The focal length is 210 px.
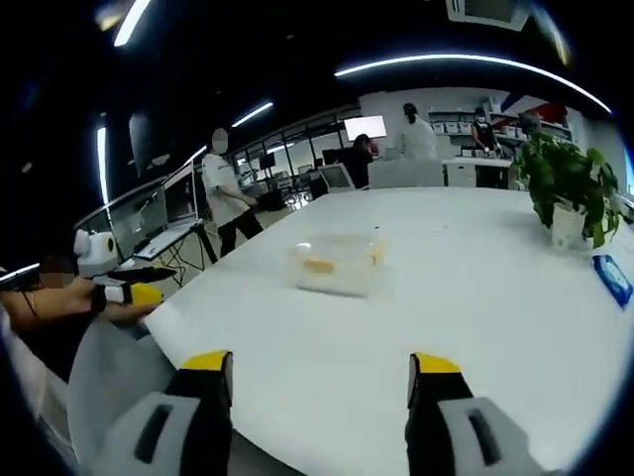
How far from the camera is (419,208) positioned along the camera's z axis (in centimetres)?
69.0

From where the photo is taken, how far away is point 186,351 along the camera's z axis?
30.5 cm

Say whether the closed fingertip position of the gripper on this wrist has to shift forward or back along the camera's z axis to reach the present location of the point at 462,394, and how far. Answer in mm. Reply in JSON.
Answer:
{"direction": "back", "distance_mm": 76}

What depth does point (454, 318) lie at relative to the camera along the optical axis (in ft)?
0.810

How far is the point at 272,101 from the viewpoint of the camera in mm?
3392

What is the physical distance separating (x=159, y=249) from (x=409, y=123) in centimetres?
243.7

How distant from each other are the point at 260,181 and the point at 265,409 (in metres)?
5.470

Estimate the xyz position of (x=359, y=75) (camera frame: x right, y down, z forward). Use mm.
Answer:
(872, -3788, 3190)

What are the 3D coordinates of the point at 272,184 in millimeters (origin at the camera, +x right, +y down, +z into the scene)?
(-1164, -1758, 5081)

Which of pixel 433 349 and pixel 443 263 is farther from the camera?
pixel 443 263

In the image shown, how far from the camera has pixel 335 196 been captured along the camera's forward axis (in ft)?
3.952

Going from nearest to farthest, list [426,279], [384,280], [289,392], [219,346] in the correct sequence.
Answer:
[289,392] → [219,346] → [426,279] → [384,280]

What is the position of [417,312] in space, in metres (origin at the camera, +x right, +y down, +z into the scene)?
(0.151, 0.090, 0.283)

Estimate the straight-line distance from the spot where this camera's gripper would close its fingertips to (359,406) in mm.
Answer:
128

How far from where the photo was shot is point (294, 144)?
16.555 ft

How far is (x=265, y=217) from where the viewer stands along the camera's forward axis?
14.422 ft

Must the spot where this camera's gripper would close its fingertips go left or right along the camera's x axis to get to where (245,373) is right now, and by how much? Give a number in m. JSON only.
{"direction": "left", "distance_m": 0.116}

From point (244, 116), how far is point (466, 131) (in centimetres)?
490.9

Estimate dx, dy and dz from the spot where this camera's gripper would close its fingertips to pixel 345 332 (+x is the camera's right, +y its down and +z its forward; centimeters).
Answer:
(2.8, 6.1, 16.1)

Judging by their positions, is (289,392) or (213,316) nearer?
(289,392)

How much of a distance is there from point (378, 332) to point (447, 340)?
99 mm

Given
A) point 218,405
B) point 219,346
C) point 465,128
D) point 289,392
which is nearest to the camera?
point 218,405

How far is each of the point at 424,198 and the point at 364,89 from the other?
4.852 m

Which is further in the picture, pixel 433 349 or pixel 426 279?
pixel 426 279

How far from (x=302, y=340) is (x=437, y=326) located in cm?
19.8

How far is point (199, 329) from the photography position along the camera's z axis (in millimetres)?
361

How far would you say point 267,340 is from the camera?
0.307 metres
